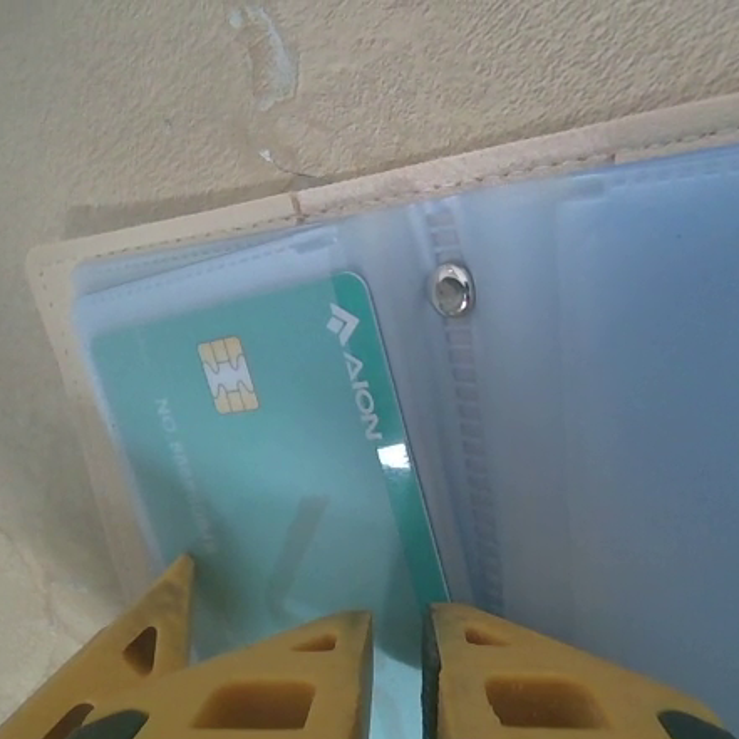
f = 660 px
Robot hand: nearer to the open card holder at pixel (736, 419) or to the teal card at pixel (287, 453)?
the teal card

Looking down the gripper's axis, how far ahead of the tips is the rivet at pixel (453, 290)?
13 mm

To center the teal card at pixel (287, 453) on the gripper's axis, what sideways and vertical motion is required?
left by 17 mm; up by 21 mm

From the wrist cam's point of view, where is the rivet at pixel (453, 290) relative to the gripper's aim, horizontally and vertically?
right by 6 mm; up by 47 mm

